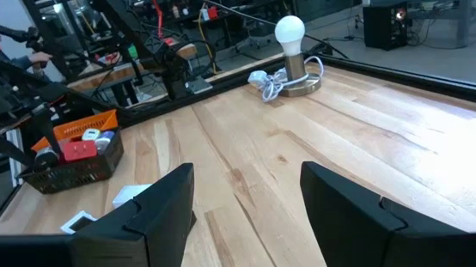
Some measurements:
the white bulb at <290, 26> broader than 0.1 m
(yes/no) no
How long is the white bulb at <290, 26> physically? No need to be exact. about 0.08 m
How far would I have to move to get from the white bulb at <290, 26> to the orange tray at <103, 119> in a straight line? No need to be exact. about 0.46 m
